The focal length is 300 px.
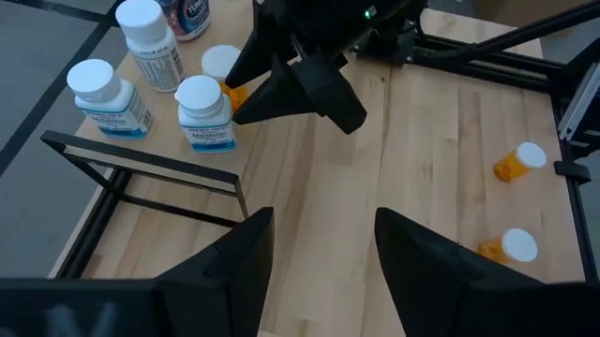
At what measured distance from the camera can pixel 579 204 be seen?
51.7 centimetres

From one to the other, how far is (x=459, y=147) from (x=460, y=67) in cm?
18.8

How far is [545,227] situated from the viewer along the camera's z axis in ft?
1.630

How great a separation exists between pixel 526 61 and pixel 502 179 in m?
0.293

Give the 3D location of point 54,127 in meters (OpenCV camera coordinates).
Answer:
(-1.179, -0.209, 1.432)

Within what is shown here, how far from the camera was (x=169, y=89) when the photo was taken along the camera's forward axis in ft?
1.195

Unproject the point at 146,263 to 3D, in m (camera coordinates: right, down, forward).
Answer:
(-0.218, 0.129, 0.423)

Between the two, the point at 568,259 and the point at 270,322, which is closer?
the point at 270,322

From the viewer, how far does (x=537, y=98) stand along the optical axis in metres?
0.617

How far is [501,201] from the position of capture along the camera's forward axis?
1.671 feet

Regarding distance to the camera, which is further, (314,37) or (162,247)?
(162,247)

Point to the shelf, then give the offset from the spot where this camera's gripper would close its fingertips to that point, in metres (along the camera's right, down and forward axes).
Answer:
(141, 168), offset (-0.183, -0.022, 0.214)

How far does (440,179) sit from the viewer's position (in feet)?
1.701

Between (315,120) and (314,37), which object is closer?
(314,37)

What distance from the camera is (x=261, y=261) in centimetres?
8.3

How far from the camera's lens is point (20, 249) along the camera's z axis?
119.1 cm

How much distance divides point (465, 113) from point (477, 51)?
0.120m

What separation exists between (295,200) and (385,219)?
15.21 inches
